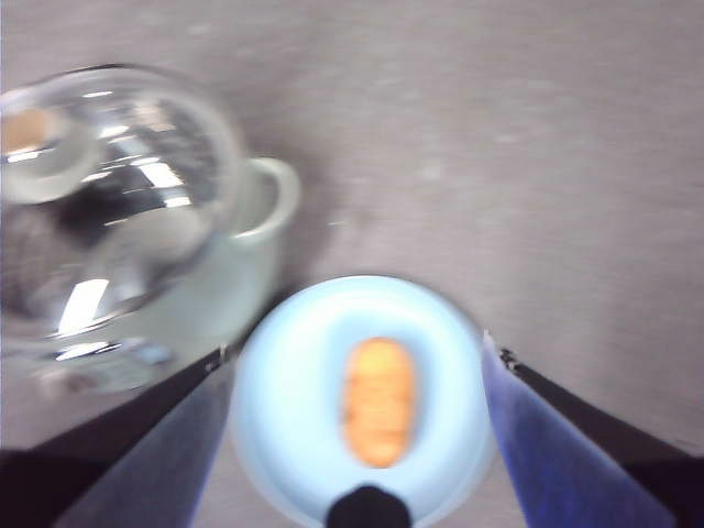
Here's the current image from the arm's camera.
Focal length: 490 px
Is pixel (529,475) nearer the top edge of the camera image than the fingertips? No.
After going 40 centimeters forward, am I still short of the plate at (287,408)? No
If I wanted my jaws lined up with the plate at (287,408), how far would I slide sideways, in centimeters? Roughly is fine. 6 centimeters left to line up with the plate at (287,408).
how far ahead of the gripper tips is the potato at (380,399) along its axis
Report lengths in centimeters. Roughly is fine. Something like 17 centimeters.
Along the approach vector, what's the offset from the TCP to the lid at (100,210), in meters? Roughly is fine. Approximately 0.34 meters.
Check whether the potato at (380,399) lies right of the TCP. Yes
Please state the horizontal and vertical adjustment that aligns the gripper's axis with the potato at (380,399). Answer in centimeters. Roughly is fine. The alignment correction needed for the potato at (380,399) in the end effector's frame is 1 centimeter right and 14 centimeters down.
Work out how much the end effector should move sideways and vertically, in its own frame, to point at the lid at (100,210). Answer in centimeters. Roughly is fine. The alignment correction needed for the lid at (100,210) in gripper coordinates is 24 centimeters left and 5 centimeters down.
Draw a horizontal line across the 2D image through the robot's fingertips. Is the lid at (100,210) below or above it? In the 2D image, the lid at (100,210) is above the robot's fingertips.
